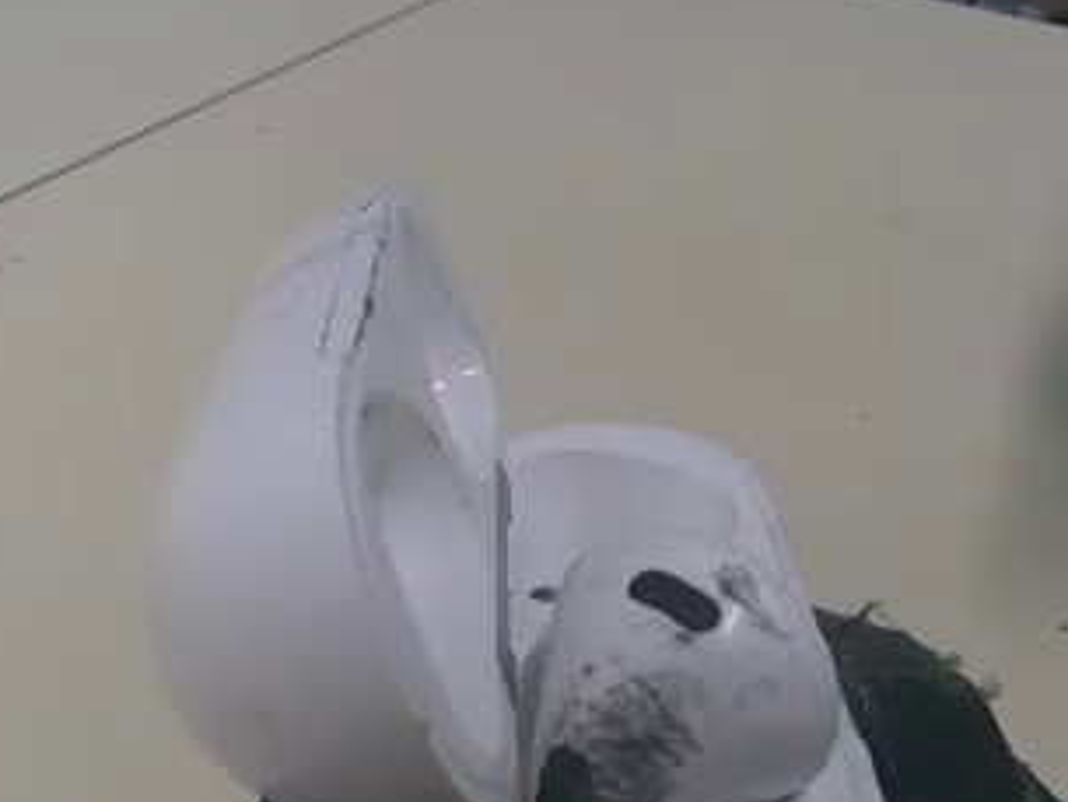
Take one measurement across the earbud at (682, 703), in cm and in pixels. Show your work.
Real size ≈ 1.5 cm
Edge pixels: (526, 703), (838, 703)
Size in pixels = 838 − 526 = 312 px
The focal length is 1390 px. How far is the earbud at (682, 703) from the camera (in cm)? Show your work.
Depth = focal length × real size ÷ size in pixels = 1390 × 1.5 ÷ 312 = 6.7 cm
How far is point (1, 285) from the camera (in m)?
0.288
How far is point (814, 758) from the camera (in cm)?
6.6
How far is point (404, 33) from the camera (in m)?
0.447
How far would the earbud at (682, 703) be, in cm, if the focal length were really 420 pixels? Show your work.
Depth = focal length × real size ÷ size in pixels = 420 × 1.5 ÷ 312 = 2.0 cm
